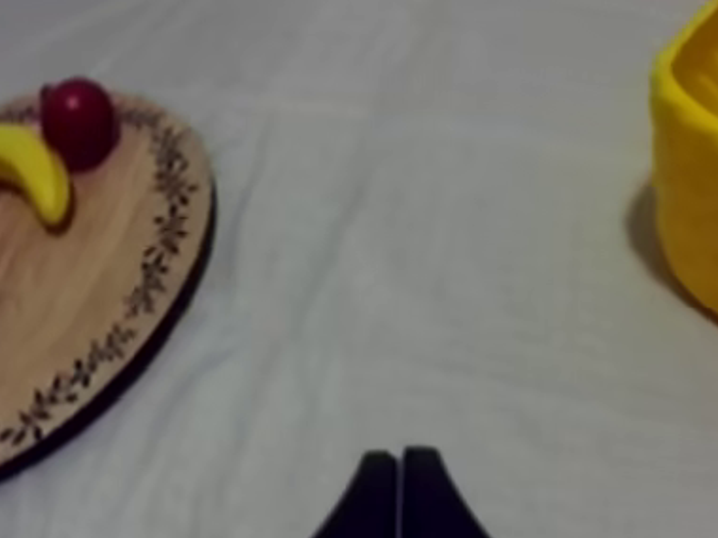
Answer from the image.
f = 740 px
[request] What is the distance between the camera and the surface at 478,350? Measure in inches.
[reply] Close to 12.3 in.
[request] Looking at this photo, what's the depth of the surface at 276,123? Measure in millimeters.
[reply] I'd say 436 mm.
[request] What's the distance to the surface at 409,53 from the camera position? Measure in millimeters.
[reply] About 479 mm.
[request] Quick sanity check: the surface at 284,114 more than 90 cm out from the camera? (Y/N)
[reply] N
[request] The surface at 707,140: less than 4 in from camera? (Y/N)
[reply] N
